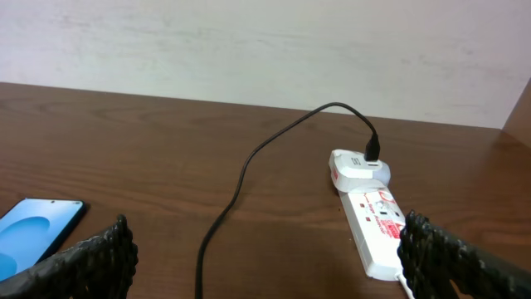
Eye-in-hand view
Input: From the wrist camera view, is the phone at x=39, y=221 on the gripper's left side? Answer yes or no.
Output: yes
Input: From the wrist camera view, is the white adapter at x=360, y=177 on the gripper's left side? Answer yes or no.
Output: no
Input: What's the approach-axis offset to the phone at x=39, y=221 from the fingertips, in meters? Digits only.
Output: 0.152
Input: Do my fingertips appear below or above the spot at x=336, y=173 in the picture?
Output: below
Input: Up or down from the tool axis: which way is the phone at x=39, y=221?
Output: down
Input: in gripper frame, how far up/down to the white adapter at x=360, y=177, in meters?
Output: down: 0.097
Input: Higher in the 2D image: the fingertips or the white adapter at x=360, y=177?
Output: the white adapter at x=360, y=177
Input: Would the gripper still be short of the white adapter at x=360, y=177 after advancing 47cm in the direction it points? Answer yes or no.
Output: no
